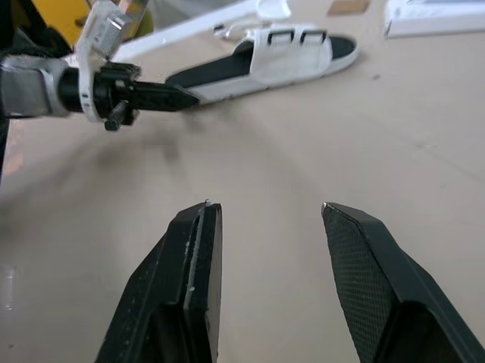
The image puts the white fuzzy-edged strap at pixel (292, 52) at a depth of 389mm.
The length of the white fuzzy-edged strap at pixel (292, 52) is about 107mm.
In reality, the white fuzzy-edged strap at pixel (292, 52) is 73mm wide.
